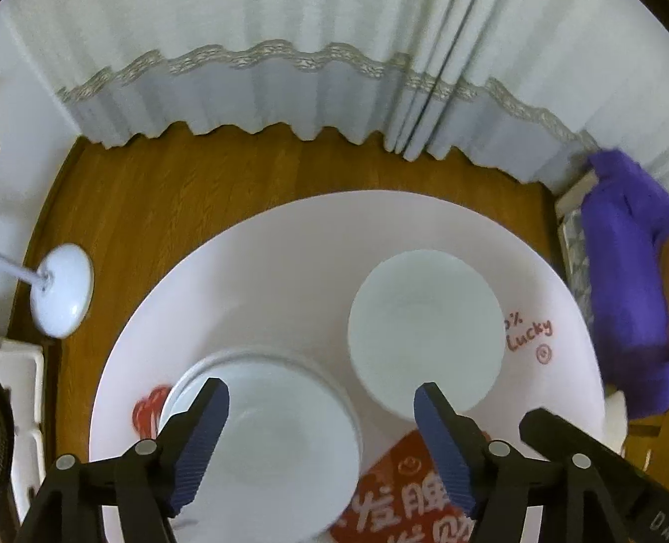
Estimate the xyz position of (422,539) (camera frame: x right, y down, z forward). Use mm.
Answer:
(93, 263, 218)

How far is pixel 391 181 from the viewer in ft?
3.755

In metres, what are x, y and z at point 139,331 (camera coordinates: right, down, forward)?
(-0.185, 0.052, 0.251)

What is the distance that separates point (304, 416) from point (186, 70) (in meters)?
1.133

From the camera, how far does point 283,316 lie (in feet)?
0.924

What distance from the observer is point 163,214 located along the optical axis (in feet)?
3.476

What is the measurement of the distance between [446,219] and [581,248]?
991 mm

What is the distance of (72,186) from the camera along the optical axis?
106.2 centimetres

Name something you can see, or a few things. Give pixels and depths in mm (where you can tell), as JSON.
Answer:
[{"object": "white ceramic bowl", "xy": [424, 326]}, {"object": "round pale pink bench", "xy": [269, 276], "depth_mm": 294}]

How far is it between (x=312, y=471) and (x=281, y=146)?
121.5 centimetres

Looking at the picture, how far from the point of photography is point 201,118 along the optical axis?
3.550 feet

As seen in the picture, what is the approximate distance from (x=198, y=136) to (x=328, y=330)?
4.122ft

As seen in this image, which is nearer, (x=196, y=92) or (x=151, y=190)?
(x=196, y=92)

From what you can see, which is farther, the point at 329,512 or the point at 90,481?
the point at 329,512

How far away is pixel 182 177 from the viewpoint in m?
1.117

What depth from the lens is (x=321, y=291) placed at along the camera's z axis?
0.295 meters

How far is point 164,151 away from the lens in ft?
3.780

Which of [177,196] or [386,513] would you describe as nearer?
[386,513]
